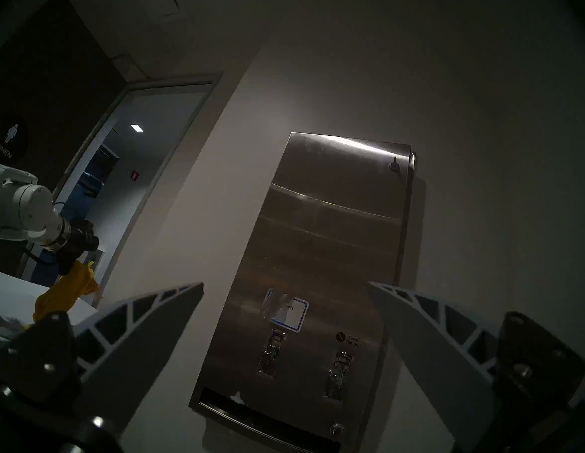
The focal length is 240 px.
Q1. What depth does the camera see the spot at pixel (183, 334) at in cm? Digits only.
A1. 51.8

Q2. From the camera, how far is the spot at pixel (176, 174) in cm? Digits only.
A2. 110.4

Q3. The spot at pixel (176, 174) is how far from the spot at pixel (284, 27) in cm? Digits only.
A3. 85.0

Q4. distance from camera to the spot at pixel (83, 36) in cm? Digits only.
A4. 111.0

Q5. How far from the camera would you say the spot at pixel (284, 27) is in cm? Digits only.
A5. 98.5

Q6. Find the real distance, not the image one, between the spot at pixel (120, 40) and the spot at pixel (183, 334). Use cm. Digits only.
A6. 206.8

Q7. How much farther into the scene does the spot at pixel (222, 141) lie than the spot at pixel (195, 270) in cm? Digits only.
A7. 16.5

